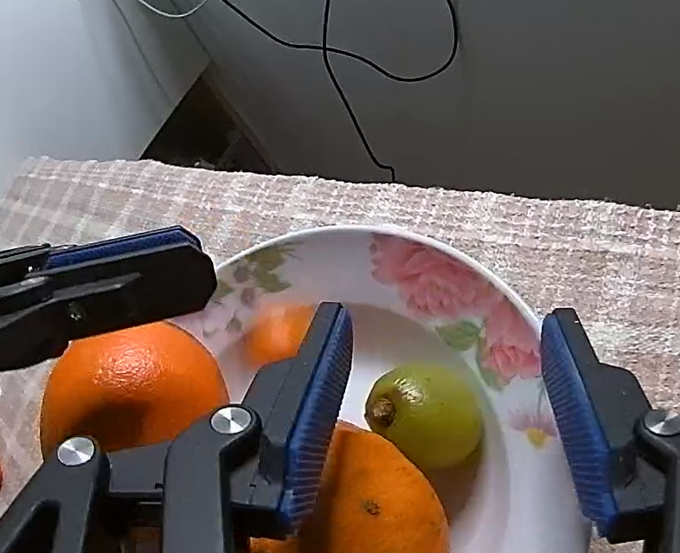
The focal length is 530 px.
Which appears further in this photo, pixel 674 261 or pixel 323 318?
pixel 674 261

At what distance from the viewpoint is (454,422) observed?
142 millimetres

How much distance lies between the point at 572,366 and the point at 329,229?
0.115m

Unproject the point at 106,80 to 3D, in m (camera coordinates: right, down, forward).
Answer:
(-0.294, -0.220, 0.576)

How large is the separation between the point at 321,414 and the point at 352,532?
36mm

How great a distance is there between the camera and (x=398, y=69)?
542mm

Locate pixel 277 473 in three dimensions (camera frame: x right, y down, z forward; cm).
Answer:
(-1.1, 3.1, 8.0)

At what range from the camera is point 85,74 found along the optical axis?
550 mm

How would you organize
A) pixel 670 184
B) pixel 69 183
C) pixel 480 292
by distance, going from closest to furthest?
pixel 480 292 → pixel 69 183 → pixel 670 184

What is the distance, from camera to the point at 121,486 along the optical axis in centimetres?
7.7

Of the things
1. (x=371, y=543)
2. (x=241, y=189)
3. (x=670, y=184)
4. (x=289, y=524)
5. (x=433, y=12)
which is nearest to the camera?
(x=289, y=524)

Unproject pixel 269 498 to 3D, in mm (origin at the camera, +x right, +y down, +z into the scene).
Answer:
(-12, 34, 76)

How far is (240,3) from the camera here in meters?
0.544

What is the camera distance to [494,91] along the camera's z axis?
1.696 ft

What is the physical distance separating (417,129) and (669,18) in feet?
1.090

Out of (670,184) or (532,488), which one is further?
(670,184)

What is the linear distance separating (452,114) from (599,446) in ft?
1.809

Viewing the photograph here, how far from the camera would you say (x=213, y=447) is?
3.18 inches

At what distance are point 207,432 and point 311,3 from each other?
0.517 m

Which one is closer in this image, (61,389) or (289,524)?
(289,524)

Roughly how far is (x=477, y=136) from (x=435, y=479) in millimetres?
505

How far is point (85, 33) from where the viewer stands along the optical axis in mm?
534

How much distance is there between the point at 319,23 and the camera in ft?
1.725
